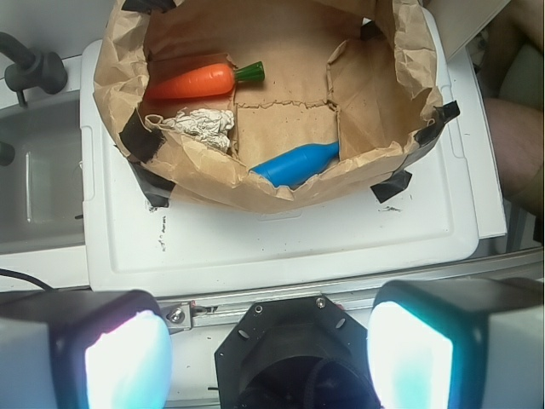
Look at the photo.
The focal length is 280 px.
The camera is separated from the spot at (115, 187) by 300 mm.
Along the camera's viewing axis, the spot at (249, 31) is 297 mm out.
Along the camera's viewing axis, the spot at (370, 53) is 292 mm out.
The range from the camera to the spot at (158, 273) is 291 mm.
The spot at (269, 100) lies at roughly 302 mm from the camera.
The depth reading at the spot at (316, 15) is 287 mm.
